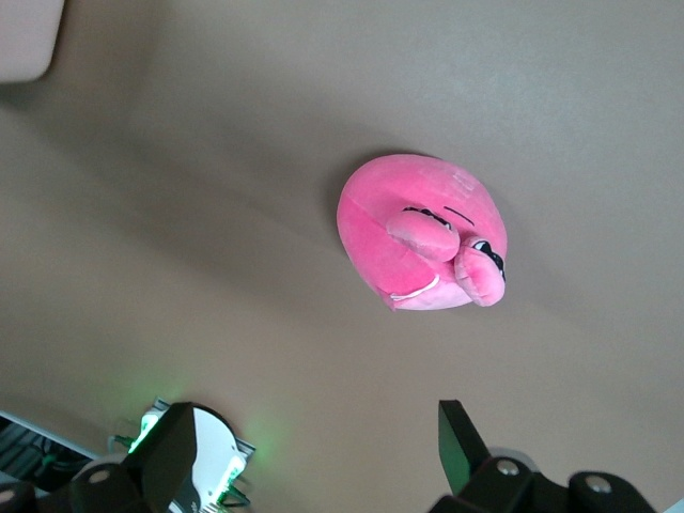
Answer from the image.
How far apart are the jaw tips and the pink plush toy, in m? The pink plush toy lies roughly 0.190 m from the fingertips.
